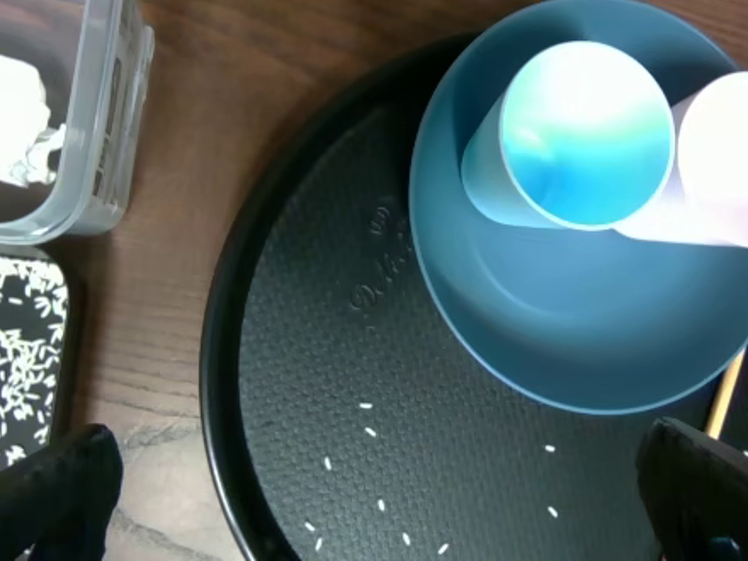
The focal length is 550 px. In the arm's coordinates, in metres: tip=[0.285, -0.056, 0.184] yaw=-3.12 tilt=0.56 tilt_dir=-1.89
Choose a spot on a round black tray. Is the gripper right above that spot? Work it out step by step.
Round black tray: at (330, 340)
Where the gripper would land: (304, 346)
Gap right in the image ≈ 0.013 m
Gap up in the image ≈ 0.003 m
Image right, in the arm's axes = (cos(yaw), sin(yaw)) = (cos(-3.12), sin(-3.12)) = (-1.000, -0.022)
Image up, in the arm's axes = (-sin(yaw), cos(yaw)) = (0.022, -1.000)
Move = gap right × image right + gap up × image up = 0.013 × (-1.000, -0.022) + 0.003 × (0.022, -1.000) = (-0.013, -0.003) m
New position = tip + move = (0.285, -0.056) + (-0.013, -0.003) = (0.272, -0.059) m
Length of the move = √((-0.013)² + (-0.003)²) = 0.013 m
Lined up (within 0.02 m)? 0.013 < 0.02, so yes
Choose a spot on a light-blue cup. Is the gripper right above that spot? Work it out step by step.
Light-blue cup: at (572, 145)
Where the gripper would land: (304, 346)
Gap right in the image ≈ 0.122 m
Gap up in the image ≈ 0.099 m
Image right, in the arm's axes = (cos(yaw), sin(yaw)) = (cos(-3.12), sin(-3.12)) = (-1.000, -0.022)
Image up, in the arm's axes = (-sin(yaw), cos(yaw)) = (0.022, -1.000)
Move = gap right × image right + gap up × image up = 0.122 × (-1.000, -0.022) + 0.099 × (0.022, -1.000) = (-0.120, -0.102) m
New position = tip + move = (0.285, -0.056) + (-0.120, -0.102) = (0.165, -0.158) m
Length of the move = √((-0.120)² + (-0.102)²) = 0.157 m
Lined up (within 0.02 m)? 0.157 ≥ 0.02, so no
